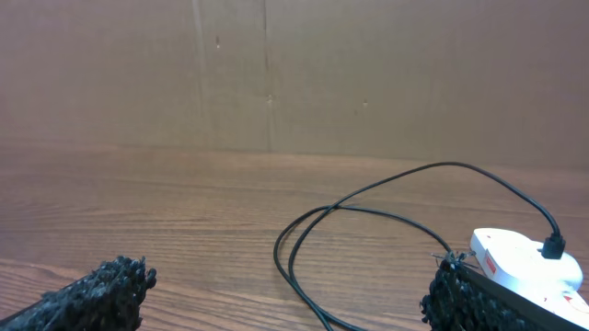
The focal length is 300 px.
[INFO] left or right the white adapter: right
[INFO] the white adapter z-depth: 0.26 metres
